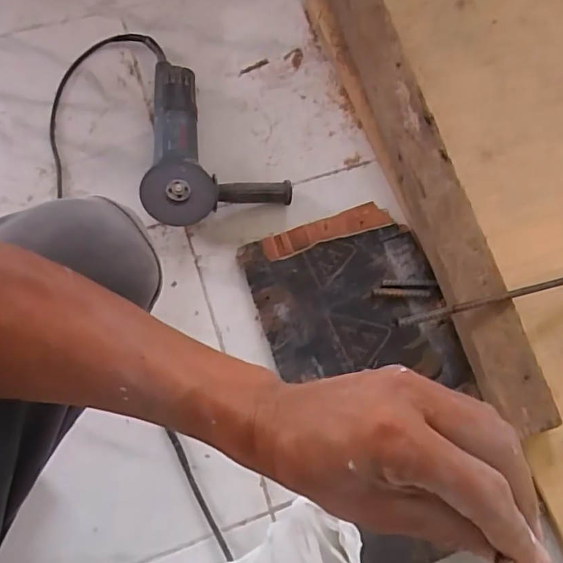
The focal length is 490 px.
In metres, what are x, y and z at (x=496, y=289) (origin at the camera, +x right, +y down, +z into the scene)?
(0.279, 0.007, 0.645)

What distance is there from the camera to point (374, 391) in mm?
238

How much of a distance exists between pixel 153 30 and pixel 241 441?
2.361 feet

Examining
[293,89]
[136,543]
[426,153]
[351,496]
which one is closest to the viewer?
[351,496]

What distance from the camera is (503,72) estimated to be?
2.612 feet

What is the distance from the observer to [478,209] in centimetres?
72.0

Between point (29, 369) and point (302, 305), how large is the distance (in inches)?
17.42

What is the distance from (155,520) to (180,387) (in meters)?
0.423

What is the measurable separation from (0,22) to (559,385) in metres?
0.984

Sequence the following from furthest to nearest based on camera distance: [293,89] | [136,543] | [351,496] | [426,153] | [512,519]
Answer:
[293,89] → [426,153] → [136,543] → [351,496] → [512,519]

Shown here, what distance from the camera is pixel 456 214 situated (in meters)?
0.670

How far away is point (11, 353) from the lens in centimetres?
26.3

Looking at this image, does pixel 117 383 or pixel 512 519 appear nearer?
pixel 512 519

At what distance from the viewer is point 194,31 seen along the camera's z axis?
792 millimetres

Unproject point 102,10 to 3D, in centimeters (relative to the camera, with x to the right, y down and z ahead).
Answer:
(-30.7, -46.5, 79.5)

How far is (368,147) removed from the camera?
0.751 meters

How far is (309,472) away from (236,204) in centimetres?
51.7

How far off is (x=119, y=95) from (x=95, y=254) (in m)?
0.526

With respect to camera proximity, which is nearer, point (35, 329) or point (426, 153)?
point (35, 329)

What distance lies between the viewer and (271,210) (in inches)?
28.03

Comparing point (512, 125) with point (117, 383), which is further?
point (512, 125)

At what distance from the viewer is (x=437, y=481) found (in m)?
0.214

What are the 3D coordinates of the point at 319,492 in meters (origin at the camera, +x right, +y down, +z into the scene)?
(0.018, 0.100, 0.249)
